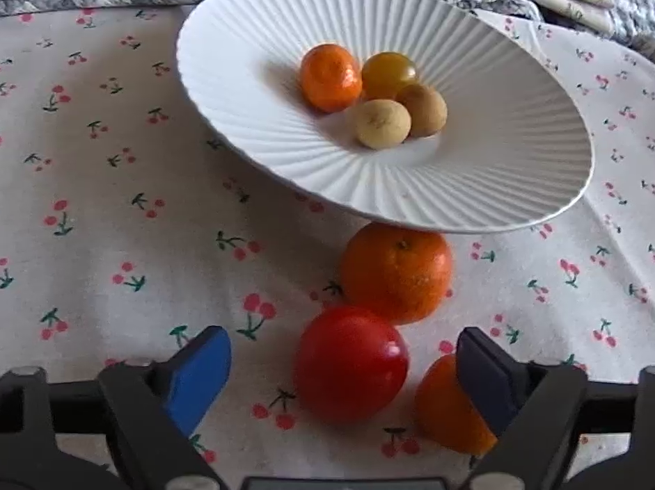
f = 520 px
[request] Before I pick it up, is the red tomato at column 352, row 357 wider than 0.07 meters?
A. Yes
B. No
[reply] B
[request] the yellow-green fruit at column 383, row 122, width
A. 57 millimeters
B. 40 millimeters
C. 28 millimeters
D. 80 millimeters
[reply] C
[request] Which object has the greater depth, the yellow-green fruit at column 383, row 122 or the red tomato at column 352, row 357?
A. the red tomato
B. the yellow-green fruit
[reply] B
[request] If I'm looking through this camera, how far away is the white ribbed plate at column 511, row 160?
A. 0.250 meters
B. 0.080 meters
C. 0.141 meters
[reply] A
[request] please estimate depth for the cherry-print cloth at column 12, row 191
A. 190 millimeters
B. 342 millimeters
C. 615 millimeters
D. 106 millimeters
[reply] A
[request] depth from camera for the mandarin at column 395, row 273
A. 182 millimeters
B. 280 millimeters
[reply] A
